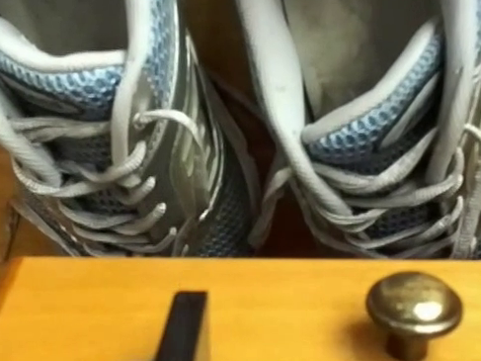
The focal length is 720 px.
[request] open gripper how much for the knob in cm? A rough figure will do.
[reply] 2 cm
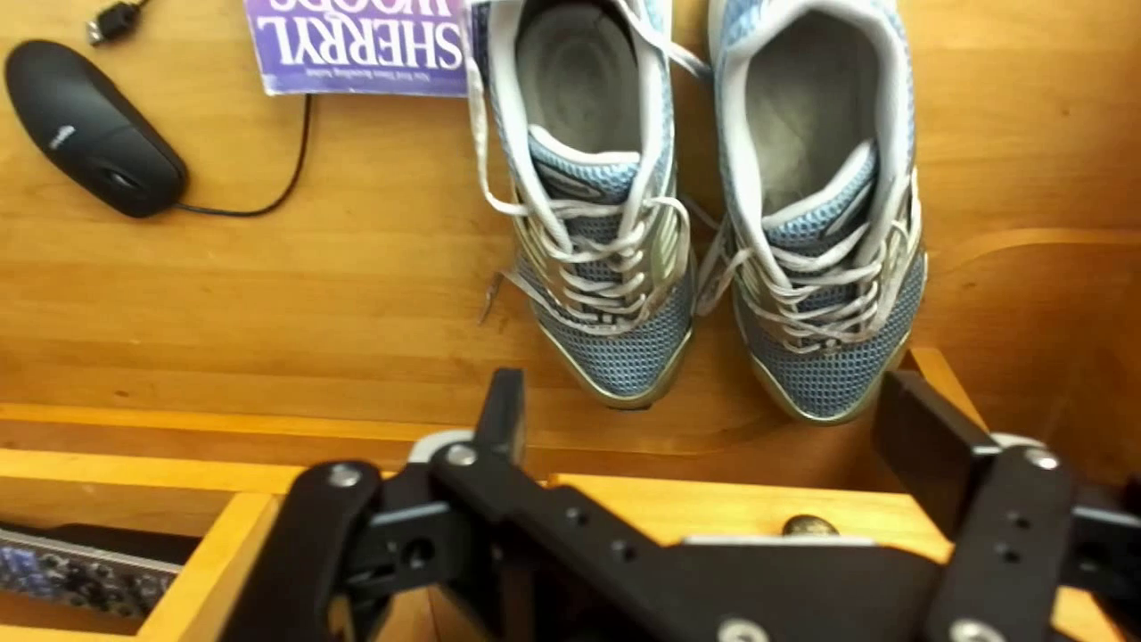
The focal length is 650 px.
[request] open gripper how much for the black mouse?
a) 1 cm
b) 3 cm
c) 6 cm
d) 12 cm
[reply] c
